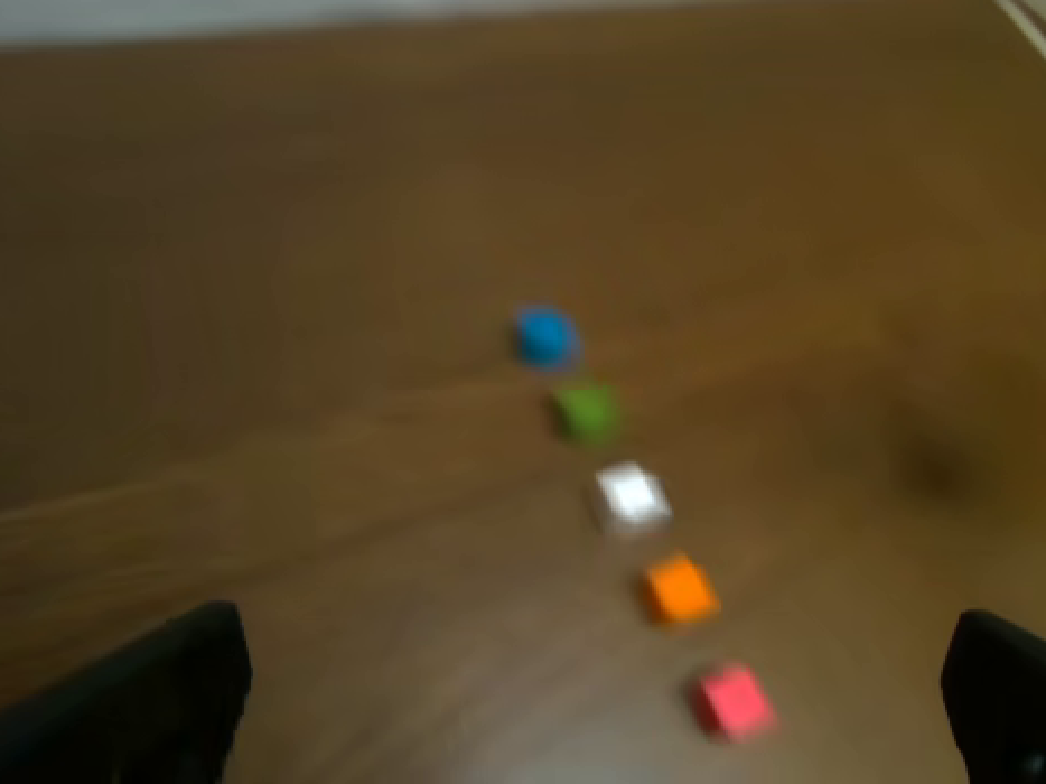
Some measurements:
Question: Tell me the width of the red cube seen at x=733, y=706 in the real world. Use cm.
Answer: Approximately 3.3 centimetres.

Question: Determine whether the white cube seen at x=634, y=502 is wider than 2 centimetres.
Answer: Yes.

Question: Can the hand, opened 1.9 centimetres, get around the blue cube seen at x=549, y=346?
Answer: No.

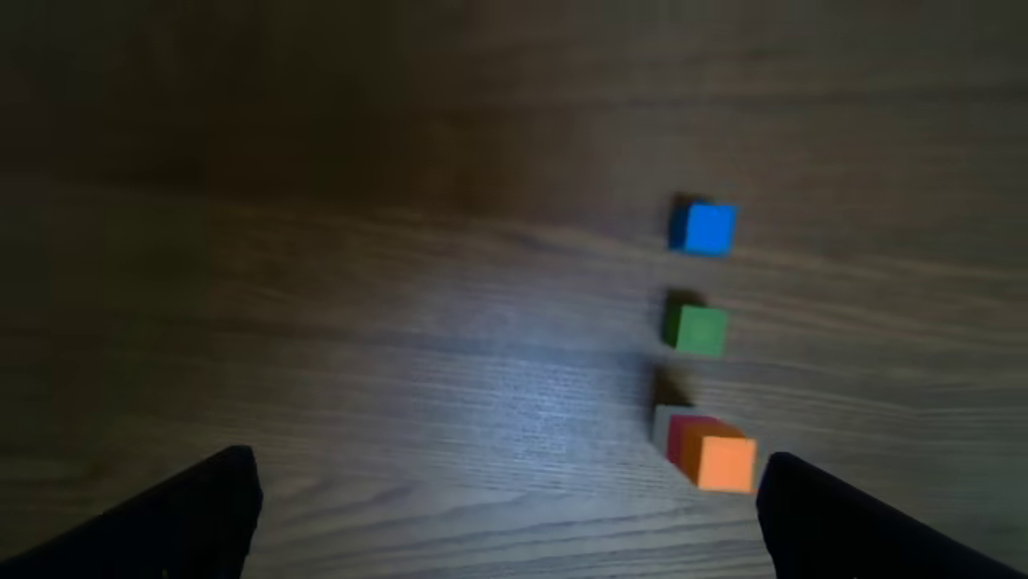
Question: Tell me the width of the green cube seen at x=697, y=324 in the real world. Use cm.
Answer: Approximately 3.2 centimetres.

